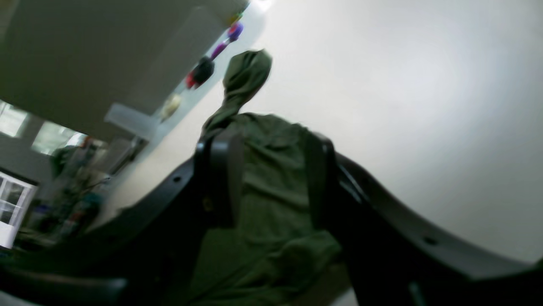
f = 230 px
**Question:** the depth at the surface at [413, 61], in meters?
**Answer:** 0.286 meters

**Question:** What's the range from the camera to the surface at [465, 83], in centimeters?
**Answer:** 24.4 centimeters

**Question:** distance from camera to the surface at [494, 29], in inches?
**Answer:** 9.7 inches

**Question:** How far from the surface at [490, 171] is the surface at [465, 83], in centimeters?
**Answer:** 9.7 centimeters

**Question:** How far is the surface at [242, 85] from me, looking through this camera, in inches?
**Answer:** 18.2 inches

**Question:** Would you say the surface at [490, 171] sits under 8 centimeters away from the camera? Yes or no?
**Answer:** No

